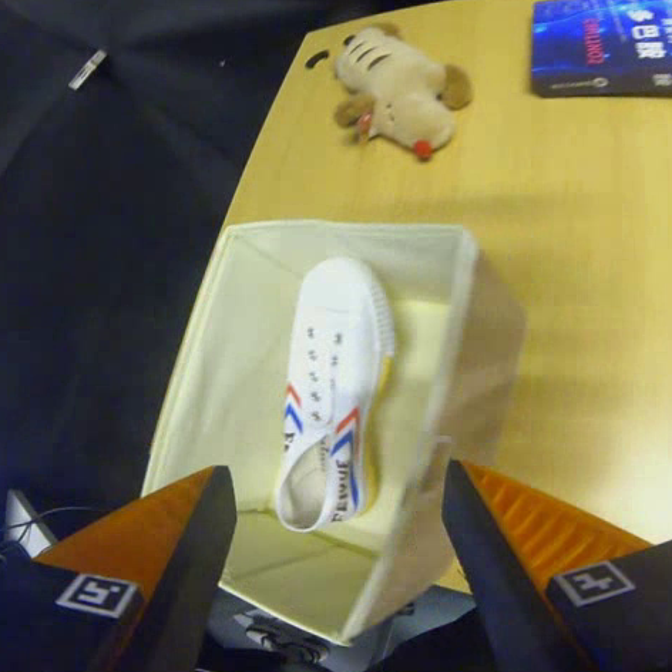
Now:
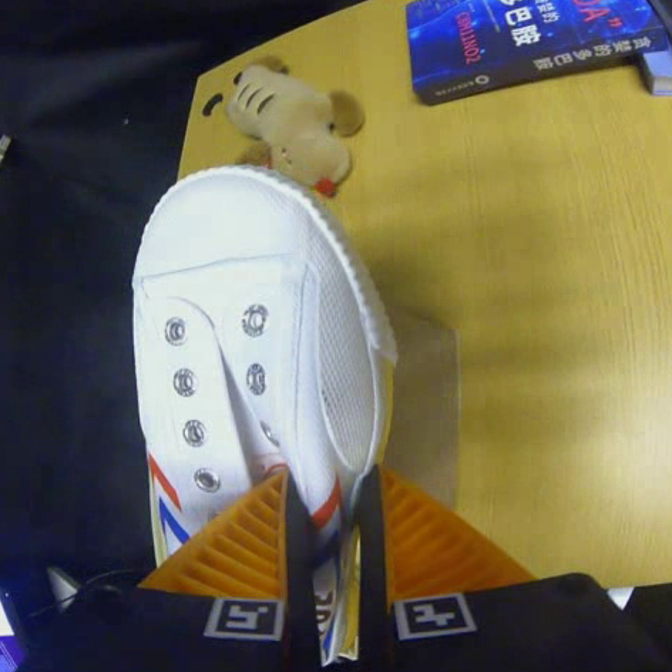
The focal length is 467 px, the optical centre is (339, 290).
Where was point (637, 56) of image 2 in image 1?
out of view
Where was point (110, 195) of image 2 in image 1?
[191, 129]
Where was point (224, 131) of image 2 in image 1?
[324, 84]
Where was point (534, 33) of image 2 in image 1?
[659, 49]
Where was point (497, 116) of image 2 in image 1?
[607, 120]
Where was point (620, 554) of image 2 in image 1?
hidden
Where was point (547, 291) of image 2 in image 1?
[622, 294]
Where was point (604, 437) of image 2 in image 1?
[641, 454]
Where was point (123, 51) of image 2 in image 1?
out of view
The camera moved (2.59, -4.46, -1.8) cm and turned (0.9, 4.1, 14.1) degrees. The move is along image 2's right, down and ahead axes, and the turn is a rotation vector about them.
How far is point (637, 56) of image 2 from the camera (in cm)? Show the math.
Same point in image 1: out of view, so can't triangulate
Estimated depth ≈ 32.5 cm
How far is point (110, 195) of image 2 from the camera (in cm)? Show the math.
Same point in image 1: (191, 129)
Lens distortion: too large to triangulate
Estimated depth ≈ 97.1 cm
